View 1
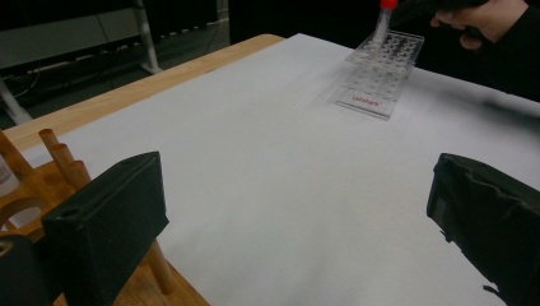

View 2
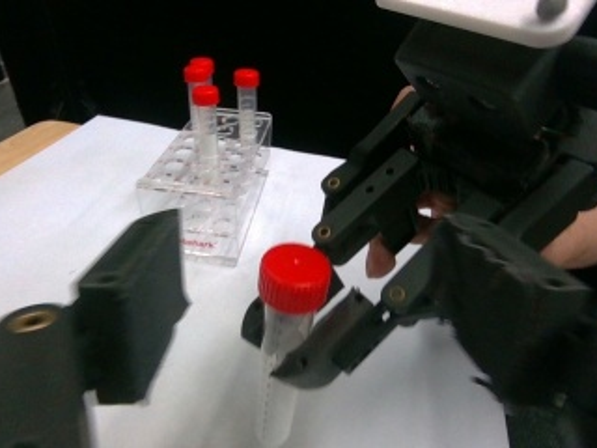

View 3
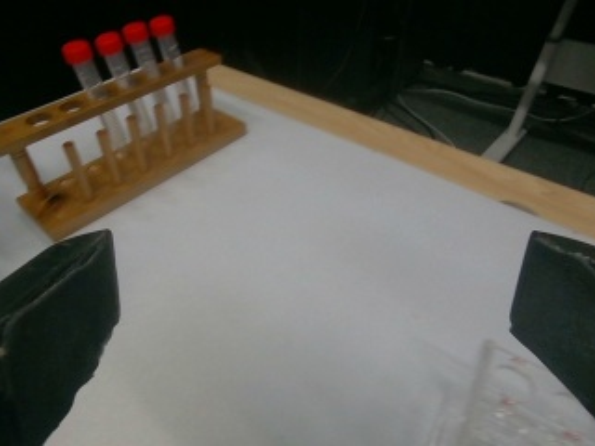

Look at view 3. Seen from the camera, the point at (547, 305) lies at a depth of 3.2 in.
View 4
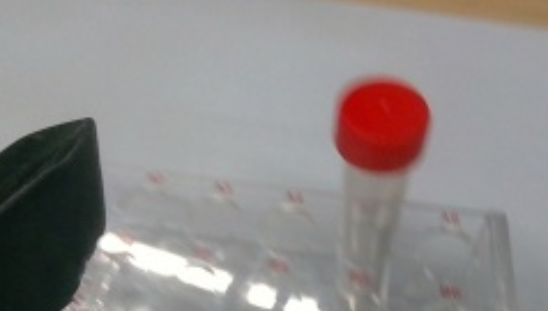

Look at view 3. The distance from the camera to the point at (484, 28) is 75.6 in.
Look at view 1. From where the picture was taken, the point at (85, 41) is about 57.7 in away.
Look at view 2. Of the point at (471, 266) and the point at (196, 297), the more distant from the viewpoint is the point at (196, 297).
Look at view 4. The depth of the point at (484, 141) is 10.1 in.
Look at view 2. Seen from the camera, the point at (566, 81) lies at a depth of 4.7 in.
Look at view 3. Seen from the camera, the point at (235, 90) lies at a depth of 23.8 in.
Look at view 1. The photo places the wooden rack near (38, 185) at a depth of 6.4 in.
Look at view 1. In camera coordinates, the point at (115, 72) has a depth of 69.9 in.
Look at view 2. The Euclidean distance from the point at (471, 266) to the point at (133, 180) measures 16.5 in.
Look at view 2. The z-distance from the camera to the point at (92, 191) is 16.2 in.
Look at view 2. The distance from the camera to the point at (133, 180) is 17.1 in.
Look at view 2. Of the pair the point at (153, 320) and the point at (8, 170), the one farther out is the point at (8, 170).
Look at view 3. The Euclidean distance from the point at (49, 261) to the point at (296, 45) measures 63.4 in.
